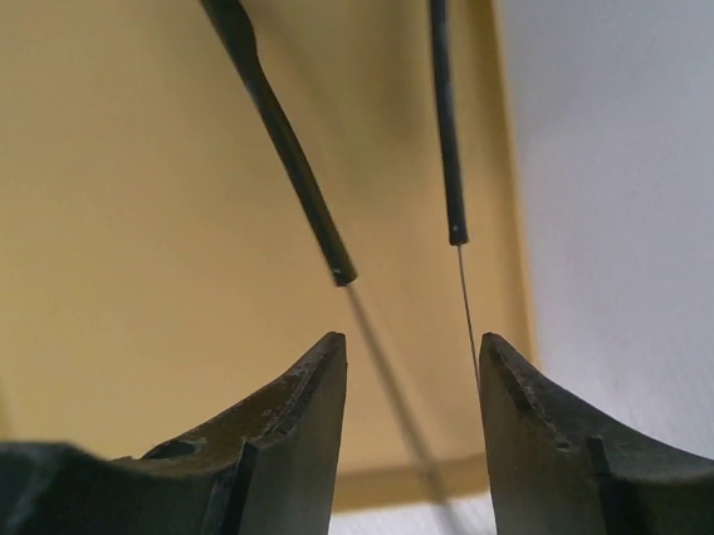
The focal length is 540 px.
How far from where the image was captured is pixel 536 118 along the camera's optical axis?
0.642 ft

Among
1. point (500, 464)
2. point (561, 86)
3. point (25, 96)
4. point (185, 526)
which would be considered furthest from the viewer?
point (25, 96)

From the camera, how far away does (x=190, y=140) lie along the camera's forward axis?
0.692 ft

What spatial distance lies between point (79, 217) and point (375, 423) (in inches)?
5.52

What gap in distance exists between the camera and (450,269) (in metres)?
0.208

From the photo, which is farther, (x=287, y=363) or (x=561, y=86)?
(x=287, y=363)

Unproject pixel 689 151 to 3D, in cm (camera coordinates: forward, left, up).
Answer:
(19.2, -12.5, 4.4)

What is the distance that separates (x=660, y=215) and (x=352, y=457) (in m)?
0.157

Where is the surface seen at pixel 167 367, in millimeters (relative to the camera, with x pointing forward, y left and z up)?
(227, 75, -40)

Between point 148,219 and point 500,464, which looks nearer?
point 500,464

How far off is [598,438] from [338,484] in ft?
0.558

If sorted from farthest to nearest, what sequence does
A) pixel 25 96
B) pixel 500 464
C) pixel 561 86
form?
pixel 25 96
pixel 561 86
pixel 500 464

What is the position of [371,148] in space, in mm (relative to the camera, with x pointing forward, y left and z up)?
(204, -6, 44)

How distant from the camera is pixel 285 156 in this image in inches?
8.19

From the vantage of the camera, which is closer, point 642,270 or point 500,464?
point 500,464

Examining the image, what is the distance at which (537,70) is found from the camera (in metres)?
0.193

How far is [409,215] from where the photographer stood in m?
0.206

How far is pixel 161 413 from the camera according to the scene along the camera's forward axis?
230 millimetres

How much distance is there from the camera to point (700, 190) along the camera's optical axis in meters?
0.194

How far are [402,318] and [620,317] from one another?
87mm

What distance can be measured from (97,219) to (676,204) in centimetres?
22.3

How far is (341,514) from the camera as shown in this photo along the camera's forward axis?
229 mm

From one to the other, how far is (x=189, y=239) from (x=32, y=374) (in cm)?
8.8
